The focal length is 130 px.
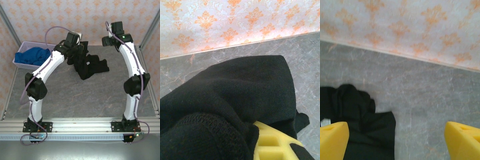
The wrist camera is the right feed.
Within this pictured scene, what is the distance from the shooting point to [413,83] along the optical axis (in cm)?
40.5

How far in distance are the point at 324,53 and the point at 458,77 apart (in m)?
0.44

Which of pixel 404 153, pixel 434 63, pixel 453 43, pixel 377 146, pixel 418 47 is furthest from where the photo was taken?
pixel 434 63

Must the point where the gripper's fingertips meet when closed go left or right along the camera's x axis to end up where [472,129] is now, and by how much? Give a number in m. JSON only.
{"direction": "right", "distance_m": 0.045}

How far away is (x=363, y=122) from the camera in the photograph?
32.8 cm

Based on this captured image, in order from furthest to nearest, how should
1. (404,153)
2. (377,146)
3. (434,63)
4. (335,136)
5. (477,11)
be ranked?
(434,63), (404,153), (377,146), (477,11), (335,136)

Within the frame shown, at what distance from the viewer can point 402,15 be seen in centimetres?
30.4

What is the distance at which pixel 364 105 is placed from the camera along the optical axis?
1.042 ft

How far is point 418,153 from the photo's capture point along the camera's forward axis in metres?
0.34

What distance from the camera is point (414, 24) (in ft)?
1.06

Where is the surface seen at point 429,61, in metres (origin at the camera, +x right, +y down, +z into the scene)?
(0.100, -0.061, 0.439)

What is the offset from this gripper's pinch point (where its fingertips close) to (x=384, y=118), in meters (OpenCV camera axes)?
(-0.037, 0.065, 0.242)

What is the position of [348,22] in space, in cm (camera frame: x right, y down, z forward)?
(-14.2, -15.9, 35.0)

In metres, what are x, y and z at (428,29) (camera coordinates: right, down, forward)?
(0.072, -0.129, 0.331)

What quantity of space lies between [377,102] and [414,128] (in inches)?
4.87

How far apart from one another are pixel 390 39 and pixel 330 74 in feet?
0.68

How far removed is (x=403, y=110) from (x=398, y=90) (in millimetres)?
60

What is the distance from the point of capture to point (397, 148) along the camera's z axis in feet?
1.10

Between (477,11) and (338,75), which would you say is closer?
(477,11)

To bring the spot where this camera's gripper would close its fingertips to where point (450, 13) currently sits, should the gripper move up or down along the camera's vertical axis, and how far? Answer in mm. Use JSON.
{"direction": "up", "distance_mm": 178}

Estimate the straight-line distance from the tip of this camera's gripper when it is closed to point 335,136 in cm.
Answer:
4.0

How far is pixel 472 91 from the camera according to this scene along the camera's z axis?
16.65 inches

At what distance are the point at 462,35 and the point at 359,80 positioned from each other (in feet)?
1.00

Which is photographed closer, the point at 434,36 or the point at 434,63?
the point at 434,36

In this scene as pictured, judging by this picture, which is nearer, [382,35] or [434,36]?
[434,36]

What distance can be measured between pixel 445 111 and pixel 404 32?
254 millimetres

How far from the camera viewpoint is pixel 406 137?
13.71 inches
